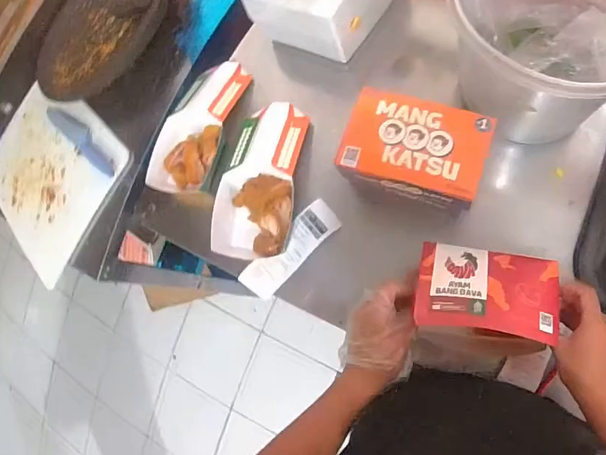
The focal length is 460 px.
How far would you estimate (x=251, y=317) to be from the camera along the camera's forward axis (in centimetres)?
155.7

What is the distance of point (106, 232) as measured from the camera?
781 mm

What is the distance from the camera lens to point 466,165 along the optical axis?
503 millimetres

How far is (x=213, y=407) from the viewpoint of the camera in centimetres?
159.9

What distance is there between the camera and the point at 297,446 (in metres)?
0.45

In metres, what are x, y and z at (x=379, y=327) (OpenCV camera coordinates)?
(0.084, 0.110, 0.486)

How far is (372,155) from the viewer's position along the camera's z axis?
1.747 ft

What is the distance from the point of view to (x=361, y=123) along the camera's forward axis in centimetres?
54.7

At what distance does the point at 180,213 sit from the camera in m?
0.72

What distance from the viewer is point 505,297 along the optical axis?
0.47m
